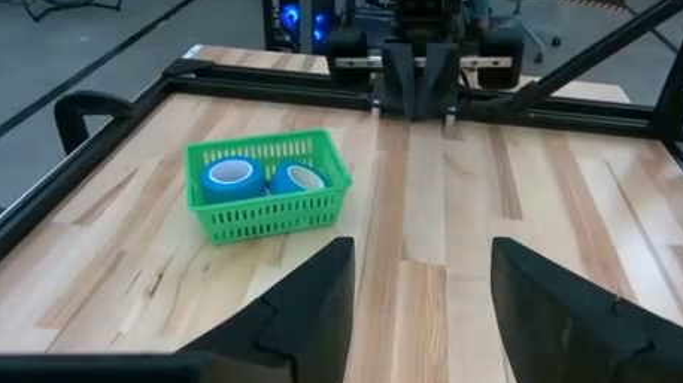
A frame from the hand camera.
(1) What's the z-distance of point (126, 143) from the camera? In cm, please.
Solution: Point (126, 143) is at a depth of 62.1 centimetres.
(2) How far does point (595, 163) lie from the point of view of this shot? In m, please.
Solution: In this image, the depth of point (595, 163) is roughly 0.606 metres.
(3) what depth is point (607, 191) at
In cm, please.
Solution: Seen from the camera, point (607, 191) lies at a depth of 55.8 centimetres.
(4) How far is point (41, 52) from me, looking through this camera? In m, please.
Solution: From the lens, point (41, 52) is about 3.002 metres away.
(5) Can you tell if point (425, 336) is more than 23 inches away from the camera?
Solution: No.
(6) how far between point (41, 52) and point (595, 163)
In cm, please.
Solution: Going straight from point (41, 52) to point (595, 163) covers 330.3 centimetres.
